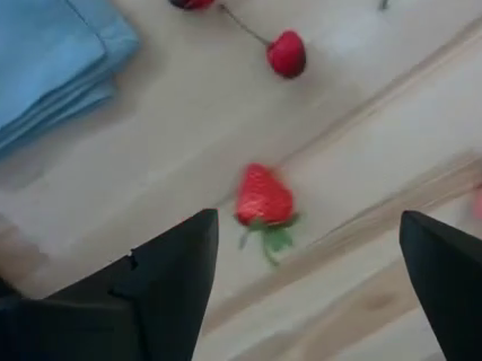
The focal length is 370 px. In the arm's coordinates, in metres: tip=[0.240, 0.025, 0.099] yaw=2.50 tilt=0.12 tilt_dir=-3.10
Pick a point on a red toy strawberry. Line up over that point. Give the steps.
Red toy strawberry: pixel (265, 214)
Going straight down, the gripper lands at: (279, 146)
Gap right in the picture: about -0.009 m
Gap up in the picture: about -0.029 m
Picture right, in the arm's axes = (cos(yaw), sin(yaw)) = (cos(2.50), sin(2.50)) = (-0.801, 0.598)
Picture up, in the arm's axes = (-sin(yaw), cos(yaw)) = (-0.598, -0.801)
Move = gap right * picture right + gap up * picture up = -0.009 * (-0.801, 0.598) + (-0.029) * (-0.598, -0.801) = (0.025, 0.018) m
New position = tip + move = (0.240, 0.025) + (0.025, 0.018) = (0.265, 0.043) m
Length of the move = sqrt(0.025^2 + 0.018^2) = 0.031 m
Already lined up (within 0.02 m)? 0.031 >= 0.02, so no
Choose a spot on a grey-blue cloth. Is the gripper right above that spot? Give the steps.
Grey-blue cloth: pixel (24, 40)
Going straight down, the gripper lands at: (279, 146)
Gap right in the picture: about -0.122 m
Gap up in the picture: about 0.058 m
Picture right, in the arm's axes = (cos(yaw), sin(yaw)) = (cos(2.50), sin(2.50)) = (-0.801, 0.598)
Picture up, in the arm's axes = (-sin(yaw), cos(yaw)) = (-0.598, -0.801)
Move = gap right * picture right + gap up * picture up = -0.122 * (-0.801, 0.598) + 0.058 * (-0.598, -0.801) = (0.063, -0.119) m
New position = tip + move = (0.240, 0.025) + (0.063, -0.119) = (0.303, -0.094) m
Length of the move = sqrt(0.063^2 + (-0.119)^2) = 0.135 m
Lined up (within 0.02 m)? 0.135 >= 0.02, so no
